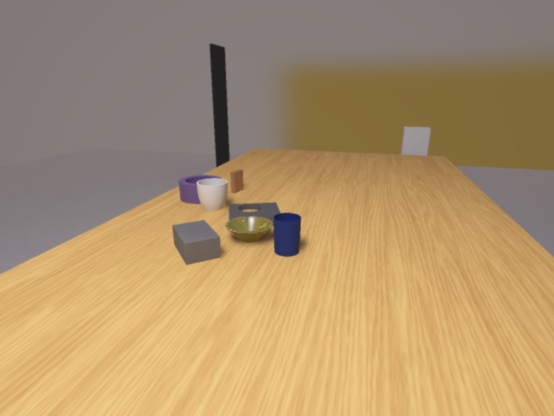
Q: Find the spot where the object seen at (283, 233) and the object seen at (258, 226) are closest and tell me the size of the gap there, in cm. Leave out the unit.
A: 2.0
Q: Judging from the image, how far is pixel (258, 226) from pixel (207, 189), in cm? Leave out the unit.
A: 18.1
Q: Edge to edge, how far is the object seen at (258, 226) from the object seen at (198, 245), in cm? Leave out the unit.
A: 2.9
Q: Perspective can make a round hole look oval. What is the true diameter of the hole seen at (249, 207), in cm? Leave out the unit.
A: 5.3
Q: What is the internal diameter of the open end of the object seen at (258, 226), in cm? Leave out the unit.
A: 8.0
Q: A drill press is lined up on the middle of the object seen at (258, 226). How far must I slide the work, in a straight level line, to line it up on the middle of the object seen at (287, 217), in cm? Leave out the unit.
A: 8.7
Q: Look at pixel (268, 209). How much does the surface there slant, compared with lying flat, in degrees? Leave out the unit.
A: 0
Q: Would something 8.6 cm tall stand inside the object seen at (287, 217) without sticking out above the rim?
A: Nope
